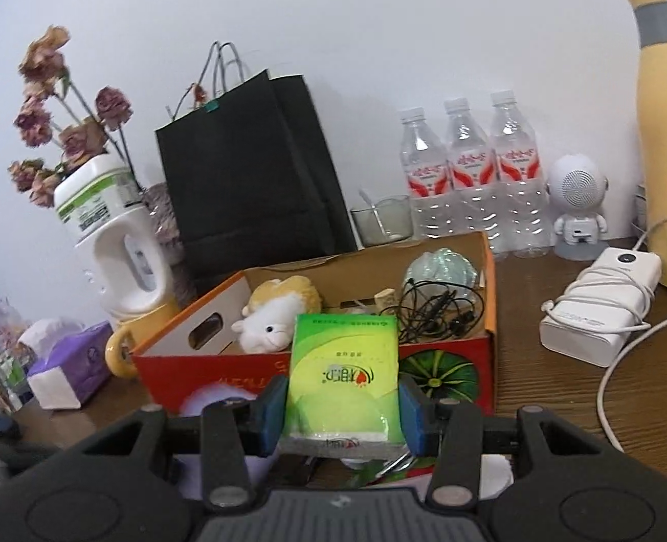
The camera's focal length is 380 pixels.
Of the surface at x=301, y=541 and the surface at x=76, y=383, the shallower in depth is the surface at x=301, y=541.
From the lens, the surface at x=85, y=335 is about 46 cm away.
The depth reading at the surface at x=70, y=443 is 33 cm.
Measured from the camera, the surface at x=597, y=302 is 25 cm away.
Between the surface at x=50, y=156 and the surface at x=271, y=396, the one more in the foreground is the surface at x=271, y=396.
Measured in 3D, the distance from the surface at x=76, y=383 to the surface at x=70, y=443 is 10 cm.
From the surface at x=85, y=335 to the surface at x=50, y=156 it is 66 cm.
